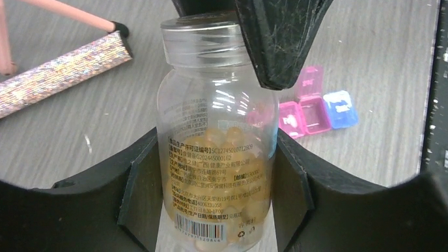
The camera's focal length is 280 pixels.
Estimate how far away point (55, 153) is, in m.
0.346
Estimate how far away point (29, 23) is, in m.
0.403
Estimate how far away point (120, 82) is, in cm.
36.3
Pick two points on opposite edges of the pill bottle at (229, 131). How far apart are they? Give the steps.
Real span ≈ 4.5 cm
Edge pixels: (157, 131), (276, 131)
Apparent span = 276 − 157 = 119 px
